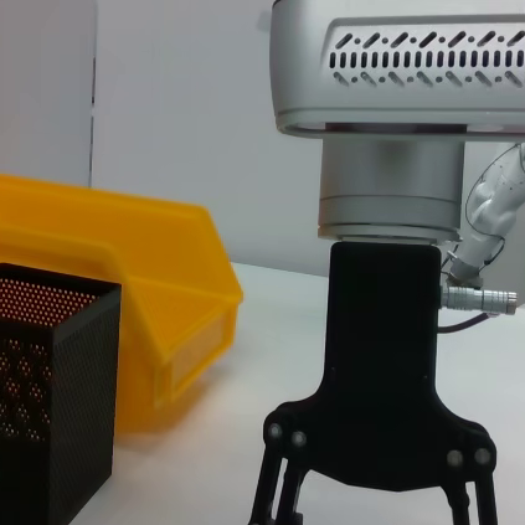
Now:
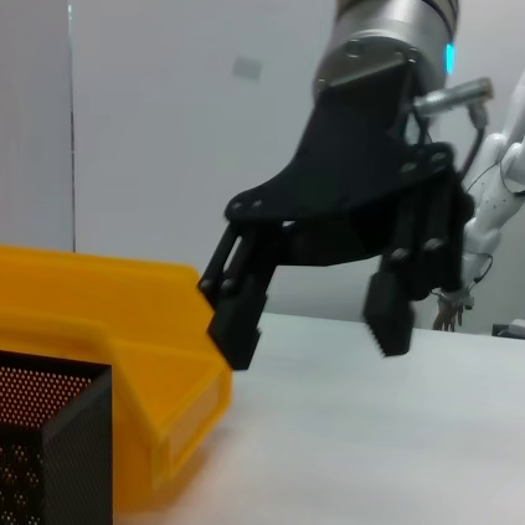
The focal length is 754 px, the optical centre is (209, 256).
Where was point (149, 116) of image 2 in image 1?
[171, 66]
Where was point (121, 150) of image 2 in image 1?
[141, 99]
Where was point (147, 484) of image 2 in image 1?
[148, 404]
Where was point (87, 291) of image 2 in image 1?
[101, 225]
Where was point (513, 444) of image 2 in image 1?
[505, 401]
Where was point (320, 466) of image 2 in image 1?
hidden
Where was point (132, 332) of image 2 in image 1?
[142, 267]
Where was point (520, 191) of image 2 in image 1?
out of view
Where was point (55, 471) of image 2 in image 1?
[62, 372]
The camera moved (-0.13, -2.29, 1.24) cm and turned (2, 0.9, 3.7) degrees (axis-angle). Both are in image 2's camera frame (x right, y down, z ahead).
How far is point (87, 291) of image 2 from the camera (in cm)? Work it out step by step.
In image 1: (101, 225)
Lens distortion: small
Without the rotation = (101, 225) rotated by (-2, -0.9, -3.7) degrees = (88, 259)
Shift in y = 259 - 291 = -32 px
Pixels from centre = 259 - 256 = 3 px
Depth = (focal length · move down - pixels from centre · move ahead) / shift = (754 · (-2.29) - 3 · 1.24) / (-32) = (-1726.66 - 3.72) / (-32) = -1730.38 / (-32) = 54.1 cm
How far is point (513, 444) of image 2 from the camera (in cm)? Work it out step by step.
In image 1: (505, 401)
Lens distortion: small
Without the rotation = (505, 401) rotated by (-2, -0.9, -3.7) degrees = (503, 408)
Shift in y = 408 - 444 = -36 px
Pixels from centre = 408 - 256 = 152 px
Depth = (focal length · move down - pixels from centre · move ahead) / shift = (754 · (-2.29) - 152 · 1.24) / (-36) = (-1726.66 - 188.48) / (-36) = -1915.14 / (-36) = 53.2 cm
